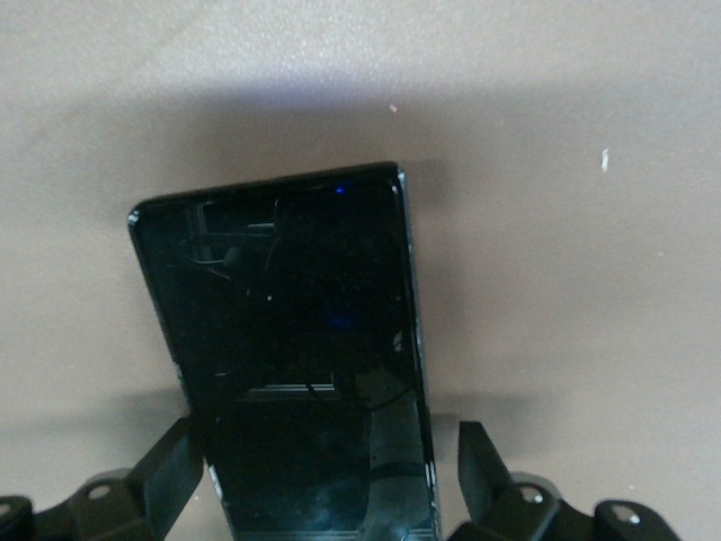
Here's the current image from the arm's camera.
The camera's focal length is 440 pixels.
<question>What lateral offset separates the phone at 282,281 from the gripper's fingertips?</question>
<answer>0.011m to the left</answer>
